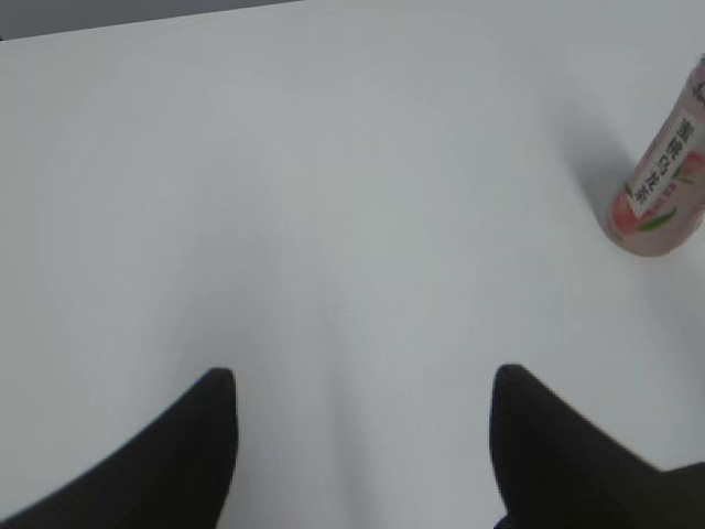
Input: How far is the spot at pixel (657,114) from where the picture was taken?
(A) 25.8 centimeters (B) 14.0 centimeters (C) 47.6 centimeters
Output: C
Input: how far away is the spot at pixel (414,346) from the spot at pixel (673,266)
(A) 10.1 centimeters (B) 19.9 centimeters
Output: B
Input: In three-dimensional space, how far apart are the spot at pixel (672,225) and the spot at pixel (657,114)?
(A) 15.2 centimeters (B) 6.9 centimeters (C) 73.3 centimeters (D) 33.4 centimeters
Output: A
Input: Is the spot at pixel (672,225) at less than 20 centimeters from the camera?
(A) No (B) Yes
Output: A
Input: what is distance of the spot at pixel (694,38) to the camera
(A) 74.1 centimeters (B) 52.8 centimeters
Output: B
